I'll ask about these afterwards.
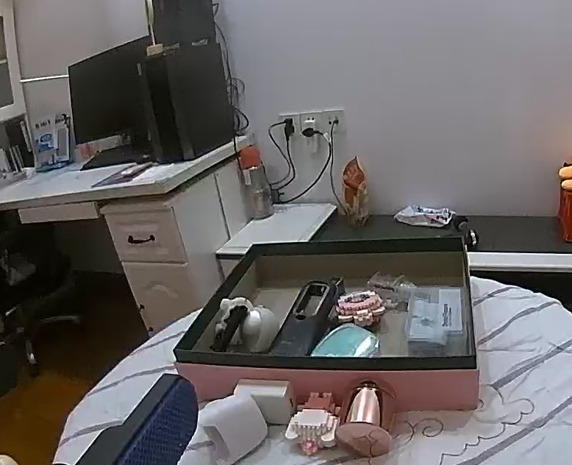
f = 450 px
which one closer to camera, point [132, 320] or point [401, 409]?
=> point [401, 409]
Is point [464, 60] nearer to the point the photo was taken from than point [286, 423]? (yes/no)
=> No.
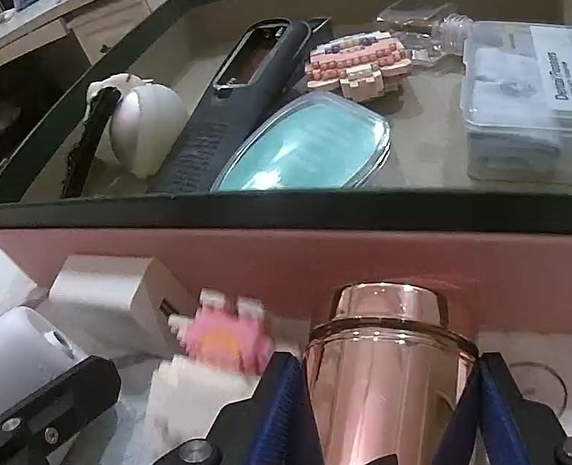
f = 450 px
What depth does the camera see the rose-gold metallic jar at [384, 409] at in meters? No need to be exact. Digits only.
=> 0.1
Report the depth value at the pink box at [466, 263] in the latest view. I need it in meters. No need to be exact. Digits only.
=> 0.1
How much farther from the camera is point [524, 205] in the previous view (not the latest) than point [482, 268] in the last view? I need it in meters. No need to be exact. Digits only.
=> 1.3
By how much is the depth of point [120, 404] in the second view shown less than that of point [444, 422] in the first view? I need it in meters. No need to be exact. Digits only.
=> 0.2
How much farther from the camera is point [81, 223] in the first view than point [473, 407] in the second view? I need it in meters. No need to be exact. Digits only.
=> 2.2
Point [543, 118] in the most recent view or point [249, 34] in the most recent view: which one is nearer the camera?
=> point [543, 118] in the most recent view
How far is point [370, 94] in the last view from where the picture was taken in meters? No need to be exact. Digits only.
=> 0.2
